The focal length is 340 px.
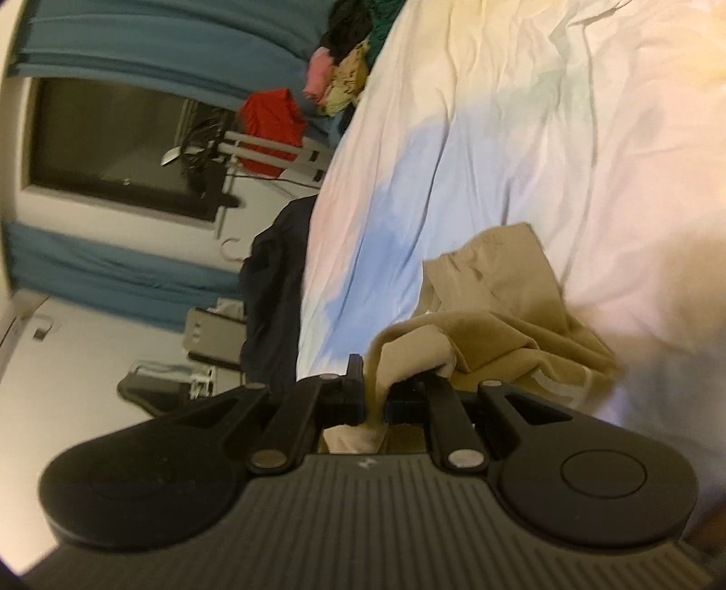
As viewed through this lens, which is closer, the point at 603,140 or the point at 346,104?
the point at 603,140

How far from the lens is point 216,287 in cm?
193.0

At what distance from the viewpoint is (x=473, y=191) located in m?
0.343

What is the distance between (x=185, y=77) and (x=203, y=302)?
51.93 inches

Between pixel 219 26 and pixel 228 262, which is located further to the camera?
pixel 228 262

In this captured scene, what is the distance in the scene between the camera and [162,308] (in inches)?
72.38

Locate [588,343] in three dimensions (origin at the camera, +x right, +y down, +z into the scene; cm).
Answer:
(14.8, 4.1, 19.3)

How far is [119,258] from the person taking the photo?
1.599 metres

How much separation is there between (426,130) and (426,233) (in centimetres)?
15.5

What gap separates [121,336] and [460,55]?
2.213 metres

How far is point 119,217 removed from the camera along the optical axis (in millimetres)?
1546

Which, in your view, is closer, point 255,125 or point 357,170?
point 357,170

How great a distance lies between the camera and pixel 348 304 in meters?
0.547

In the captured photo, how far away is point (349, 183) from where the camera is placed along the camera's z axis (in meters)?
0.640

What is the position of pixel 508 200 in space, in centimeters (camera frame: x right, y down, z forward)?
(13.3, -8.0, 30.0)

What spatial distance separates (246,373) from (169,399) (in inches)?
46.40

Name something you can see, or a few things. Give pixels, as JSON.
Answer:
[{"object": "dark window", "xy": [114, 141]}, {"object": "tan garment", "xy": [513, 309]}]

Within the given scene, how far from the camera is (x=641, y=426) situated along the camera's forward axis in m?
0.149
